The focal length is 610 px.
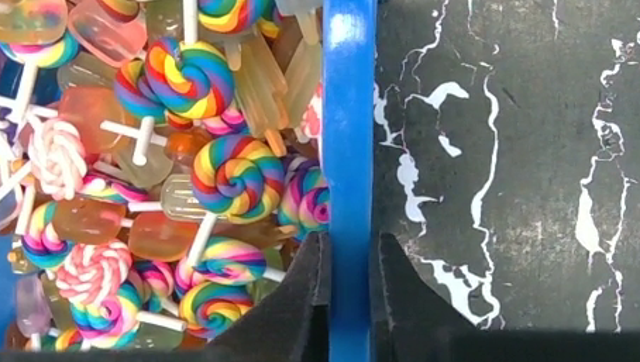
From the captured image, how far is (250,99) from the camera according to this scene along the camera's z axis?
0.593 feet

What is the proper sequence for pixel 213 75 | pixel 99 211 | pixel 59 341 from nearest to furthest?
pixel 213 75 < pixel 99 211 < pixel 59 341

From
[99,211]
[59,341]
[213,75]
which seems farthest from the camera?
[59,341]

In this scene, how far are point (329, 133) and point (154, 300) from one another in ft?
0.378

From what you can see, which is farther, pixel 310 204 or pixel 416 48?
pixel 416 48

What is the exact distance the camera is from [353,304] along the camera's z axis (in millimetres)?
135

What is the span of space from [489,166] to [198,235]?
0.117 meters

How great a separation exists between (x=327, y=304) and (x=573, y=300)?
174 mm

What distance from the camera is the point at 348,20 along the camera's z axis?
4.77 inches

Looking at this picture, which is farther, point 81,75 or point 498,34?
point 498,34

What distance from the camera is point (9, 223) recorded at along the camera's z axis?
0.714ft

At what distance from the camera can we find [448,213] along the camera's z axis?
9.70 inches

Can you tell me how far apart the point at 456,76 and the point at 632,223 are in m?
0.092

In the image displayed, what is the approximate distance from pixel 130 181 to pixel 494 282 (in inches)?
5.84

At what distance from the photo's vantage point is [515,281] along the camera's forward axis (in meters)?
0.249

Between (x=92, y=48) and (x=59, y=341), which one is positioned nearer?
(x=92, y=48)

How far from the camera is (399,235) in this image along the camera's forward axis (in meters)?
0.252

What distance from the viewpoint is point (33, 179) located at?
201 mm

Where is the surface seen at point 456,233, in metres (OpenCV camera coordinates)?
(0.056, 0.021, 0.248)

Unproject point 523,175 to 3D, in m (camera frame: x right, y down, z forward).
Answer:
(0.081, -0.002, 0.238)

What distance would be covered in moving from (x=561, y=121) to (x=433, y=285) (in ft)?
0.277

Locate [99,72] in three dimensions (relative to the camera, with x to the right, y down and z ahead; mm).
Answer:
(-67, -33, 191)

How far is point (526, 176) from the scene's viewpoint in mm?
238
